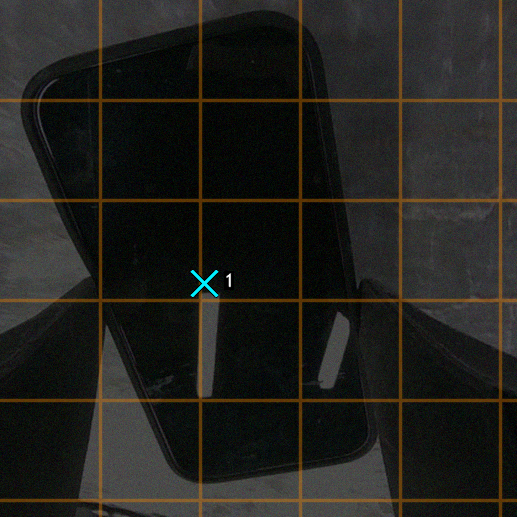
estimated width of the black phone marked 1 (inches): 2.8
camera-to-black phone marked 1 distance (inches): 5.3
